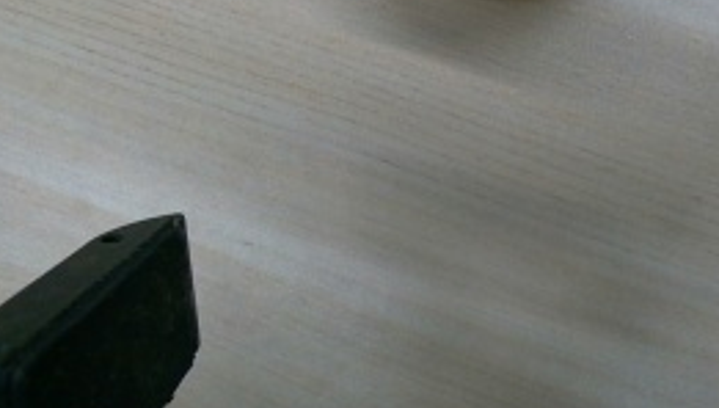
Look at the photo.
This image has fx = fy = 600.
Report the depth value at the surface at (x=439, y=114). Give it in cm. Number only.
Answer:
13
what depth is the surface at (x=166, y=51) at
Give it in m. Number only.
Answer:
0.14
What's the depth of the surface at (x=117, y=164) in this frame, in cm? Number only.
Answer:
15
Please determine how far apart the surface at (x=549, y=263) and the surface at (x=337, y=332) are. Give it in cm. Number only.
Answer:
5
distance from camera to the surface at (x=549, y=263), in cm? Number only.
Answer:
13
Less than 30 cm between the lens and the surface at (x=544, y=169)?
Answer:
Yep
